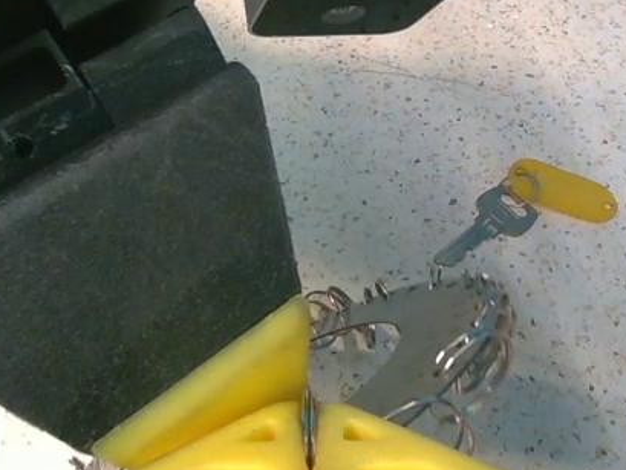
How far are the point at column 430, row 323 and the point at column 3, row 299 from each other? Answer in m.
Around 0.190 m.

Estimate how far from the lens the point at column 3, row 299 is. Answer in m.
Around 0.071 m.

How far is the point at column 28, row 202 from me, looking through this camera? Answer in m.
Around 0.072 m.

